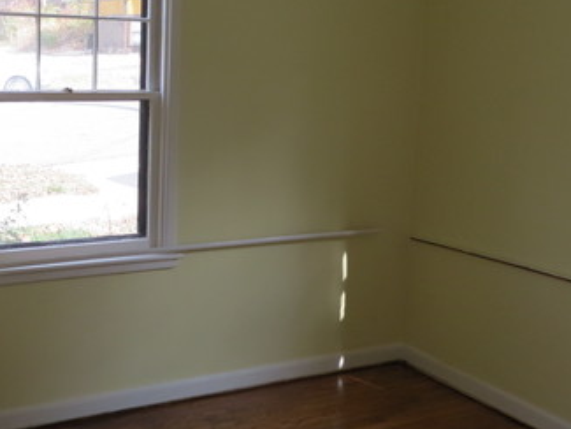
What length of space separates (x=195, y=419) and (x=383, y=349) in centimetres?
123

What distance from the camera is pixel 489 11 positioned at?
3.97 meters

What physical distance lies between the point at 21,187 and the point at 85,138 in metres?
0.34

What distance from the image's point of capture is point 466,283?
167 inches

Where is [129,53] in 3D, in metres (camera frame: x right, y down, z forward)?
(-0.69, -0.71, 3.60)

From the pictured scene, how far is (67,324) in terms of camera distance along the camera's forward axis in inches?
142

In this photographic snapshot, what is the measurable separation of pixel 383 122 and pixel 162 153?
1.25 meters

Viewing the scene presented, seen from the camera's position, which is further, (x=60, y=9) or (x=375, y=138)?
(x=375, y=138)

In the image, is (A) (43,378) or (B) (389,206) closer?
(A) (43,378)

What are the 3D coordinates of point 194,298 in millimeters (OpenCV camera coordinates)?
(-432, 391, 3925)

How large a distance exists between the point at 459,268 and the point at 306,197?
0.86m

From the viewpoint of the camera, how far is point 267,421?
3829mm

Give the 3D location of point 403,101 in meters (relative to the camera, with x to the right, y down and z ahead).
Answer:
(0.61, -0.59, 4.36)

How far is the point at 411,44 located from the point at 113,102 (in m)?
1.65

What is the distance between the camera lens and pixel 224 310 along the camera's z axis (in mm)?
4021

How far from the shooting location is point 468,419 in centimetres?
398

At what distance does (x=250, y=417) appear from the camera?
3.85 meters

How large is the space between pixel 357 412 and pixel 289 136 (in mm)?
1336

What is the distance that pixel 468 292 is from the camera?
4.24m

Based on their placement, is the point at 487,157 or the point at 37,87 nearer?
the point at 37,87

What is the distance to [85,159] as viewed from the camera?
3589 mm
